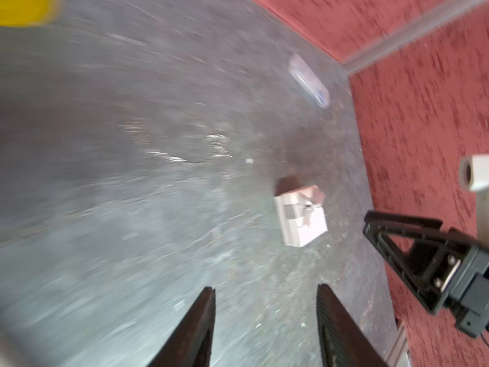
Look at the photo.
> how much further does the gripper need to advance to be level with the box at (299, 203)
About 206 millimeters
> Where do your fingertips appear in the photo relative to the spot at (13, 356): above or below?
Above
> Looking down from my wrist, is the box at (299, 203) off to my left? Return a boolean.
False
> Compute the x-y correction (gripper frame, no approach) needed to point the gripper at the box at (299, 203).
Right: 49 millimeters, down: 94 millimeters
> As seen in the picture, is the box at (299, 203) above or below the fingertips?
Above
